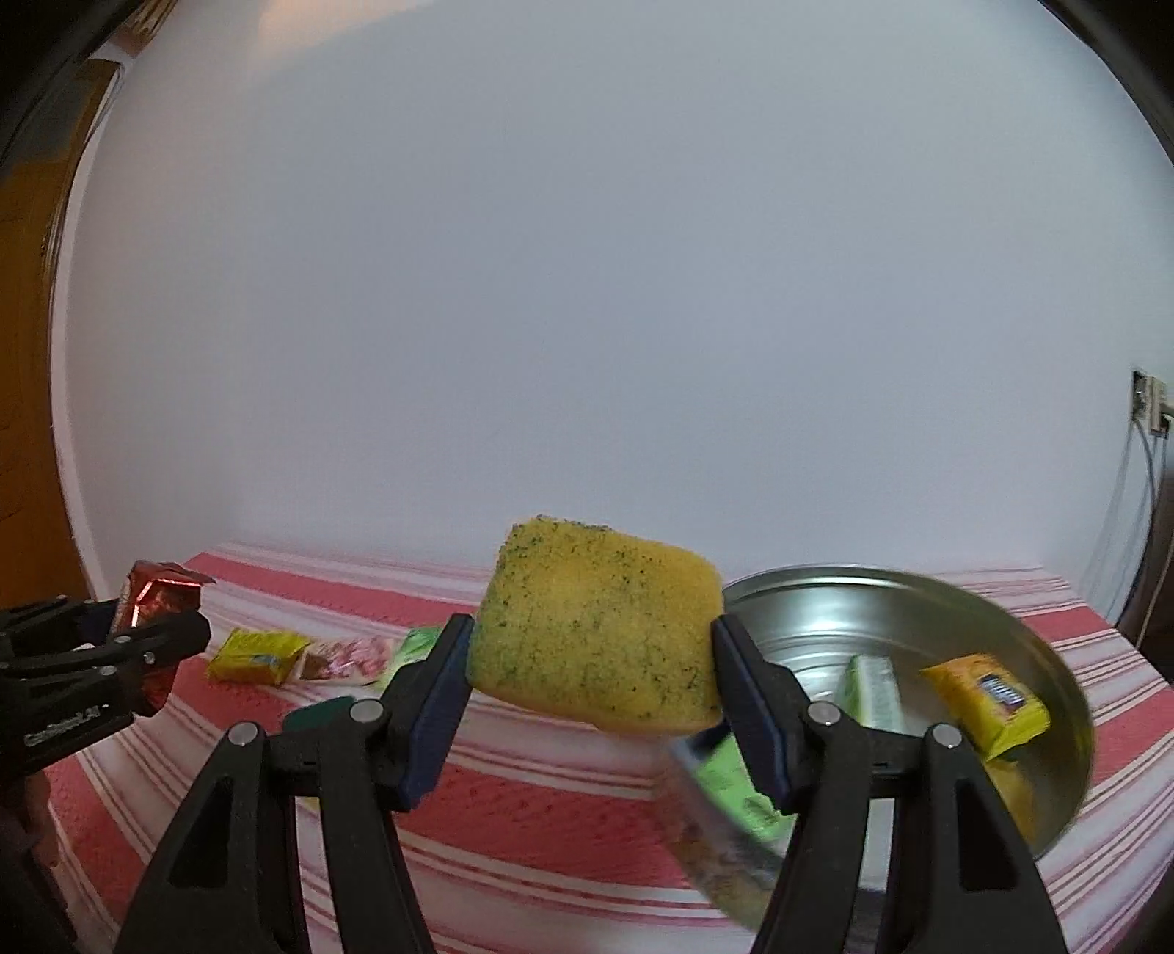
The real-world width of the yellow sponge @ (593, 621) is close to 2.3 inches.
Of the striped cloth @ (536, 849) and the yellow sponge @ (593, 621), the one sitting further away is the striped cloth.
A straight line from the striped cloth @ (536, 849) to the yellow sponge @ (593, 621) would be 5.6 inches long.
